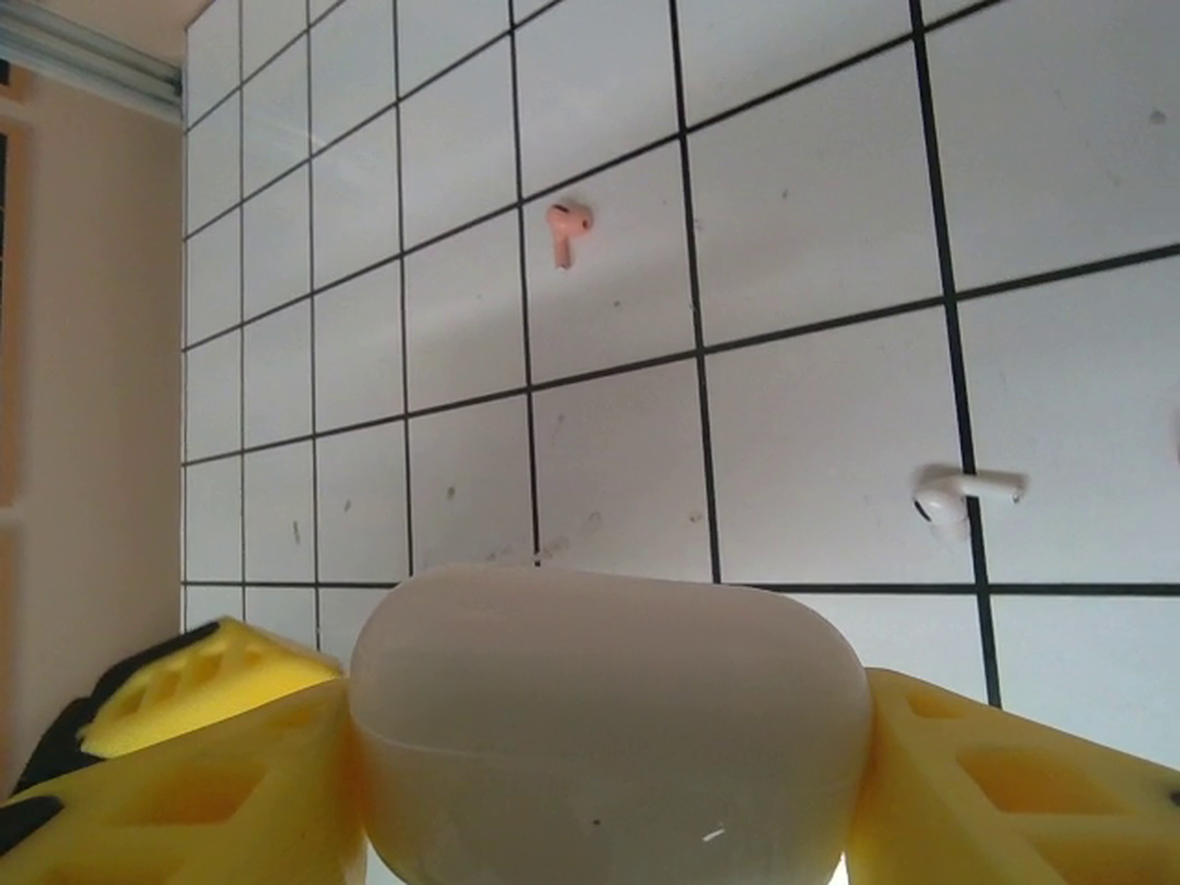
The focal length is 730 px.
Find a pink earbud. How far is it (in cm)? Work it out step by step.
Location: (566, 220)
Opposite edges: (569, 203), (569, 268)
Apparent size = 268 - 203 = 65 px
Physical size ≈ 3.1 cm
Depth = focal length × physical size / apparent size = 730 × 3.1 / 65 = 34.8 cm
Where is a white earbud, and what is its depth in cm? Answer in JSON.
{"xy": [941, 498], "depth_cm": 24.9}
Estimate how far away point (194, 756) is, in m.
0.072
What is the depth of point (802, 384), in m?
0.284
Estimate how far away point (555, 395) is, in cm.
36.3
